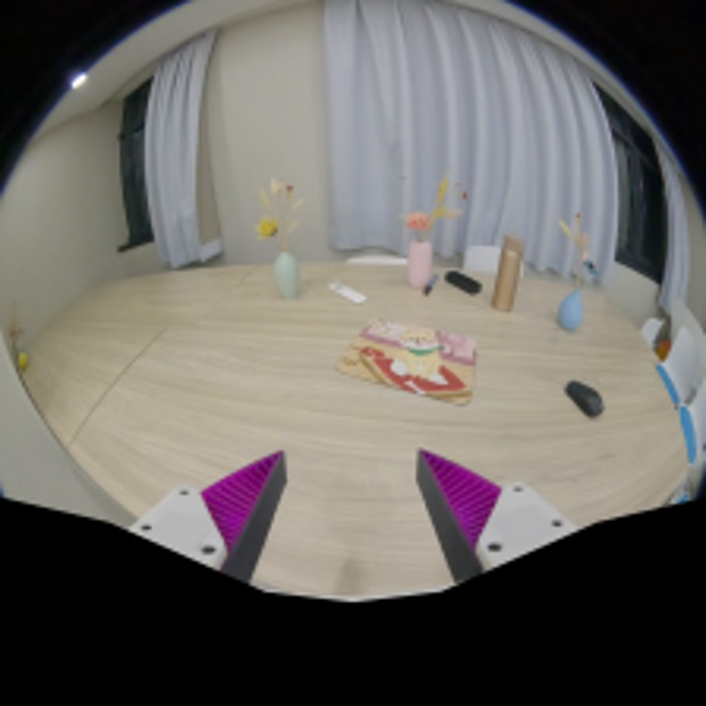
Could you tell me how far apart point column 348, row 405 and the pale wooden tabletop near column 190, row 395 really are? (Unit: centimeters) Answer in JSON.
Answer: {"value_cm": 31.0}
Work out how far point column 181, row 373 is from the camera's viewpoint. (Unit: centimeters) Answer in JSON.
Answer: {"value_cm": 51.8}
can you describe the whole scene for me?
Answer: it's a room with light walls and pale grey-blue curtains, seen through a wide fisheye lens. a big light wood table fills the middle, holding vases, a tall gold-brown bottle, a colourful mat and a black mouse. the two gripper fingers with purple ridged pads reach in from the bottom.
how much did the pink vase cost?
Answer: can't tell from the photo
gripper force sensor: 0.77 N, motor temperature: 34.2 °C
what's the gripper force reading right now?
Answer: the gripper force reads 0.77 N.
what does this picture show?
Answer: a two-fingered gripper is facing a pale wooden table with small vases of flowers, a cartoon-print mat and a few other small items on it.
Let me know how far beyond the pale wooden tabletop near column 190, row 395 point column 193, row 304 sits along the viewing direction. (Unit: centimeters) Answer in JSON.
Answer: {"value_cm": 32.1}
